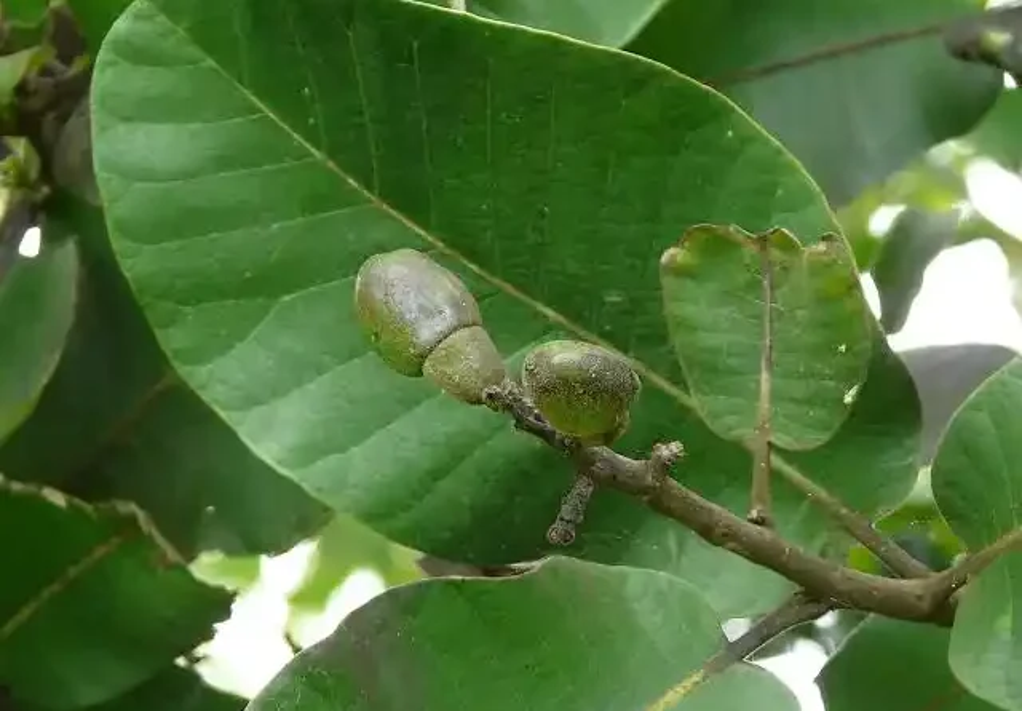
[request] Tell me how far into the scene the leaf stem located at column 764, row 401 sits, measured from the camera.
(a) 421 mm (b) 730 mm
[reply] a
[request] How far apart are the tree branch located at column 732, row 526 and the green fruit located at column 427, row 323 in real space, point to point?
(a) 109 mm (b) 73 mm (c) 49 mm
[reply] b
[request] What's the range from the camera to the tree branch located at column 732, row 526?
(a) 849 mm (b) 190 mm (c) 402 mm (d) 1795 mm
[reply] c
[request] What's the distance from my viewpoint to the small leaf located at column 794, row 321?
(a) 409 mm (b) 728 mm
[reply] a
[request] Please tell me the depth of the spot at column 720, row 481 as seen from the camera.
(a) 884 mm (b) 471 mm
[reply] b
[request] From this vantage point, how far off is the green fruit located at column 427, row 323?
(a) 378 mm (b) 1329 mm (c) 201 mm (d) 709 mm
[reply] a
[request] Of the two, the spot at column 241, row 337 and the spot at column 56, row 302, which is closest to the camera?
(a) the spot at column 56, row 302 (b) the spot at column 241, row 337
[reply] b
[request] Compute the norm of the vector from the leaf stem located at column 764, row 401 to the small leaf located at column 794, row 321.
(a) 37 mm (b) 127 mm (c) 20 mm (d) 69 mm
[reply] c
